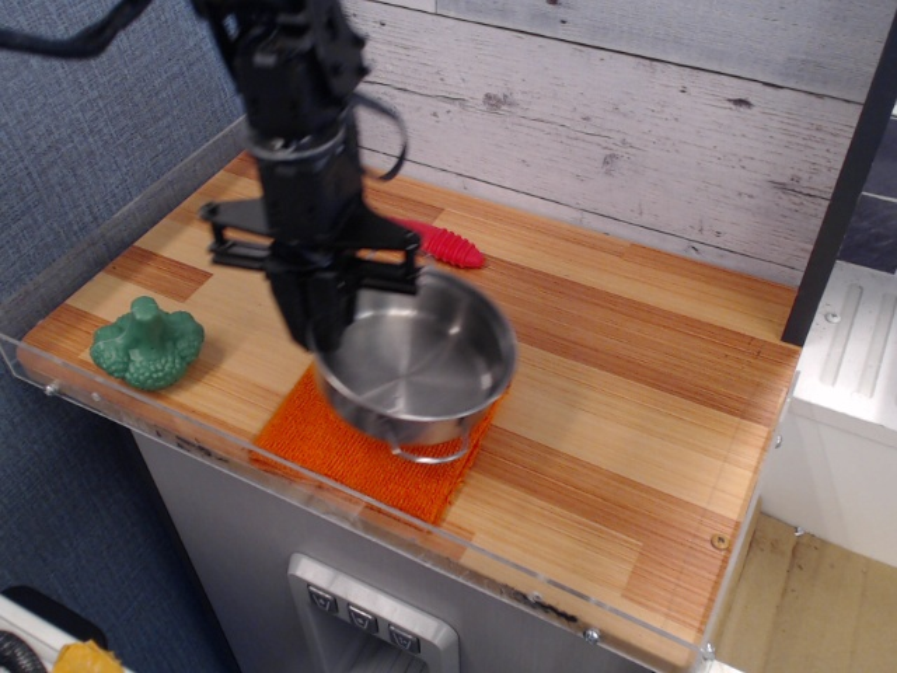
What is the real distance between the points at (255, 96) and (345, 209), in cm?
6.7
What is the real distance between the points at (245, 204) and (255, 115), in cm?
6.4
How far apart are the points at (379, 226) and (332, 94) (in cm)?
6.5
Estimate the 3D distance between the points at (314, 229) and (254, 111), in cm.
5.5
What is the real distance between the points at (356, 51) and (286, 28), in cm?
2.8
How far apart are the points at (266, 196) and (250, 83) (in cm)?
5.0
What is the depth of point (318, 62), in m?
0.309
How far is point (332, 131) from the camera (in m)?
0.338
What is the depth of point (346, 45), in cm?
32.4
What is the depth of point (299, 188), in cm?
34.6
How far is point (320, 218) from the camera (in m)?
0.353
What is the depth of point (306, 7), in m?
0.292
